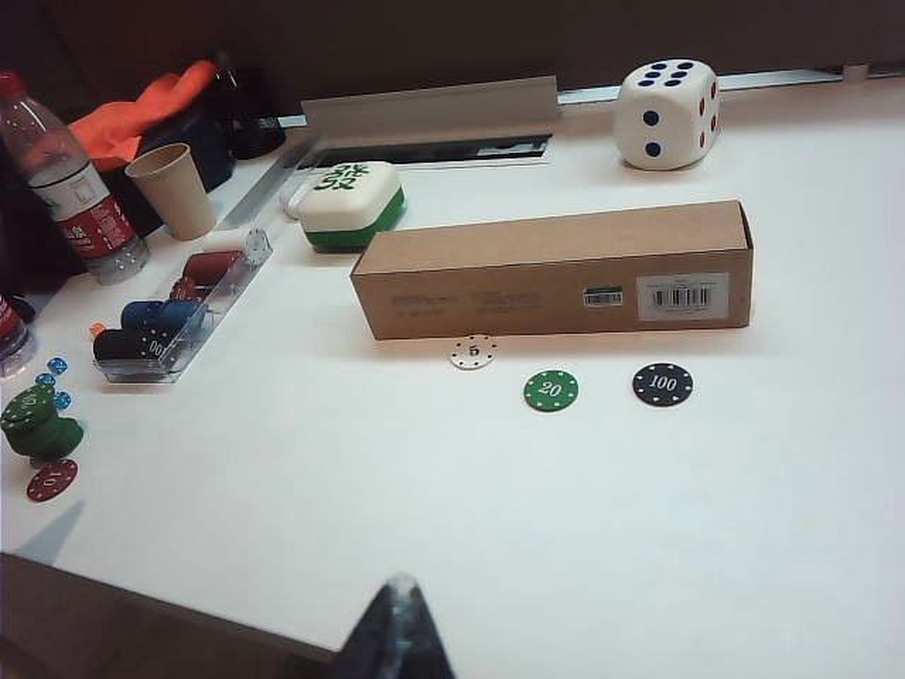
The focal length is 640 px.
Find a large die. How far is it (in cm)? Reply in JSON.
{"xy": [668, 106], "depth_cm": 60.5}
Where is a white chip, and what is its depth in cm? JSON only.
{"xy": [473, 352], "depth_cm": 50.6}
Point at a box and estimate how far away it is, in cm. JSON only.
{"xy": [652, 268], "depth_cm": 44.6}
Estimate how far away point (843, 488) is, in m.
0.355
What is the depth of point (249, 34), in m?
0.904
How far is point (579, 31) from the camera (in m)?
0.761
